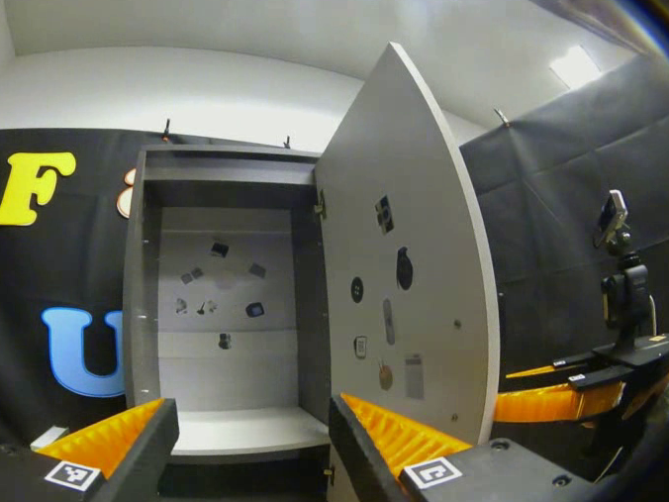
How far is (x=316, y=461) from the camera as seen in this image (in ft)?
1.85

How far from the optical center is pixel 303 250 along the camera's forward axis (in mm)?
760

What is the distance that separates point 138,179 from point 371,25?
2.09 metres

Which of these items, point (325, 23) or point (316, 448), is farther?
point (325, 23)

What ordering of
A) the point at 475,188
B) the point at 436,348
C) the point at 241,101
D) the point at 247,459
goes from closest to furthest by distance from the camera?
1. the point at 436,348
2. the point at 247,459
3. the point at 475,188
4. the point at 241,101

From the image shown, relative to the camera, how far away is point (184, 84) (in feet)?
4.19

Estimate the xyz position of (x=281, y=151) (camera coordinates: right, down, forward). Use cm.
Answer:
(-10.3, -23.6, 62.7)

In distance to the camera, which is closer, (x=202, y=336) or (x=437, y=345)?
(x=437, y=345)

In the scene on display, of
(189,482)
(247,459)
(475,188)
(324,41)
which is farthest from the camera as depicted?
(324,41)

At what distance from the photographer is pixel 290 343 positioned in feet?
2.53

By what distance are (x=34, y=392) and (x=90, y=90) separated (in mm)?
1488

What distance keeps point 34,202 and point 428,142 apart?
1.07 meters

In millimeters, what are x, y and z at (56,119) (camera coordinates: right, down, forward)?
(-1132, -674, 849)

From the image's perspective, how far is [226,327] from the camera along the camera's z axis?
0.73 m

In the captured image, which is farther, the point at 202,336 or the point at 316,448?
the point at 202,336

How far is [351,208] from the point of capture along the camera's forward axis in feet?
1.64

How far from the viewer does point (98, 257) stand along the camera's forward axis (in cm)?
74.3

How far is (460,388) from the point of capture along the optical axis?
25.1 centimetres

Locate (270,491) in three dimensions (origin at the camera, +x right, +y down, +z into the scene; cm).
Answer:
(-8.5, 57.5, 47.7)

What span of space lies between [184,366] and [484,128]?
3432 millimetres

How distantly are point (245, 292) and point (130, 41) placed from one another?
6.780ft

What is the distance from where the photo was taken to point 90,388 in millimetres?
607

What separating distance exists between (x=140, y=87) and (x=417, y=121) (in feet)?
4.88
